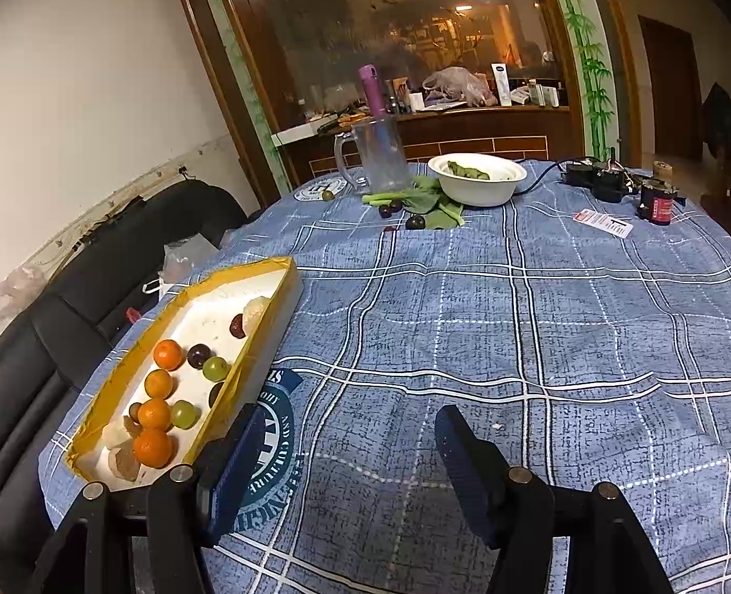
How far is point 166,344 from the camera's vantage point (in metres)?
0.313

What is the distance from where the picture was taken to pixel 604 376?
0.188 meters

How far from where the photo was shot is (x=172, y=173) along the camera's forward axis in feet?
4.330

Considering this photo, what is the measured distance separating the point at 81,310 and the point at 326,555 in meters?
1.120

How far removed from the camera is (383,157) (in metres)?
0.527

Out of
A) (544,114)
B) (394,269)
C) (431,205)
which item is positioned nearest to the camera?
(394,269)

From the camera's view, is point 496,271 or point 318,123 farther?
point 318,123

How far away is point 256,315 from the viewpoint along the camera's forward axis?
30.8 centimetres

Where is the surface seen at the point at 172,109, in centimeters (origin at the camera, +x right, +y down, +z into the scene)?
(-97.0, -100.3, 125.2)

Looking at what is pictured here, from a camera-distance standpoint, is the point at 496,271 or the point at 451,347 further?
the point at 496,271

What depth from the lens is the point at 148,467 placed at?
209mm

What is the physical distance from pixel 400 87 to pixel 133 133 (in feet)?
3.975

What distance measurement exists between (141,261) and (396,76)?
1.259 m

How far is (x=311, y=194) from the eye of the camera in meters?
0.690

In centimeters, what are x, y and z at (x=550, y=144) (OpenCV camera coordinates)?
(66.4, -56.0, 93.4)

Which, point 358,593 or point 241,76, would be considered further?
point 241,76

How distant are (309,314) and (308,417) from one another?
0.436 ft

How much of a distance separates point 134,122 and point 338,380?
5.331 ft

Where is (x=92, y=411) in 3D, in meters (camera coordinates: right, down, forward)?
(-0.286, 0.114, 0.233)

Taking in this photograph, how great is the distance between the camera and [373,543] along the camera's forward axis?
14.3 centimetres

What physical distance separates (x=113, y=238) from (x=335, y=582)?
130.5cm

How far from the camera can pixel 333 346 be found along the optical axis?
0.950ft

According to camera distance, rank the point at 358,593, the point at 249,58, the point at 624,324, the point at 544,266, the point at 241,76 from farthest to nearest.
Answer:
the point at 241,76, the point at 249,58, the point at 544,266, the point at 624,324, the point at 358,593
